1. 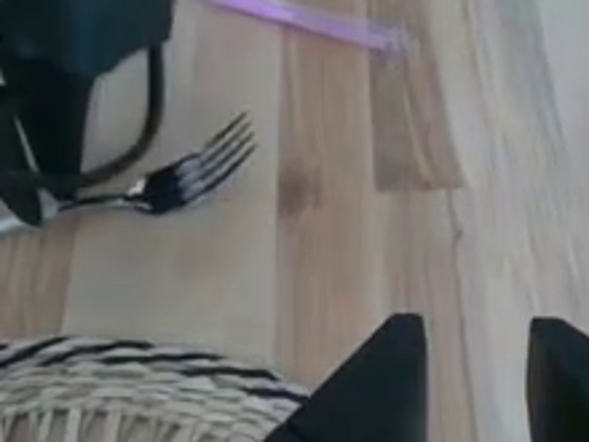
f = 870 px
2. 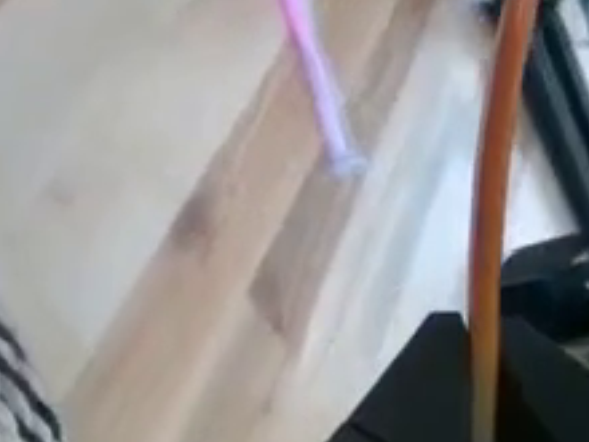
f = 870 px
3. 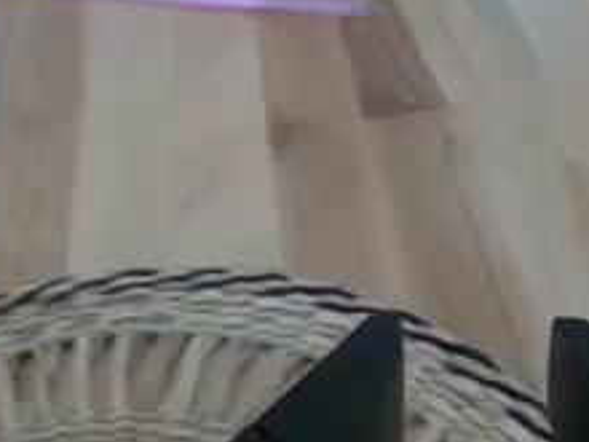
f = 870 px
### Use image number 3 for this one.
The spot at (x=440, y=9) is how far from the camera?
17.0 inches.

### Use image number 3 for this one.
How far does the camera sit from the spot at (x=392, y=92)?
15.5 inches.

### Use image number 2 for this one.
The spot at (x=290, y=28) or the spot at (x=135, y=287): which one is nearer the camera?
The spot at (x=135, y=287).

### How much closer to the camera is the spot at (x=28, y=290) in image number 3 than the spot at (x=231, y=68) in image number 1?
3.2 inches.

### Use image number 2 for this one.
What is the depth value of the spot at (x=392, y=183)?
16.3 inches.

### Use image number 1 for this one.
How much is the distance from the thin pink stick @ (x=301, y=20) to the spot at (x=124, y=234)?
5.5 inches.

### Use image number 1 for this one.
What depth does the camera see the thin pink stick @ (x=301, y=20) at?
17.1 inches.

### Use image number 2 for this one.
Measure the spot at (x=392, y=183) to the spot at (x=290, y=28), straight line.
3.7 inches.

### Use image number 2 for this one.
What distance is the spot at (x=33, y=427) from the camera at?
9.4 inches.

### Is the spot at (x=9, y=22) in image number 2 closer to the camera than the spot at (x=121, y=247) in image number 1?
Yes.

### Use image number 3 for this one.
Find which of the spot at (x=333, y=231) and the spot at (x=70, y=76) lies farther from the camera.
The spot at (x=70, y=76).

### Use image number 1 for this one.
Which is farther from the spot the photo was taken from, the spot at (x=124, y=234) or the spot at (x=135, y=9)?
The spot at (x=124, y=234).

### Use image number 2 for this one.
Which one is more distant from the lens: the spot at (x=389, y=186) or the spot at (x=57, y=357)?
The spot at (x=389, y=186).

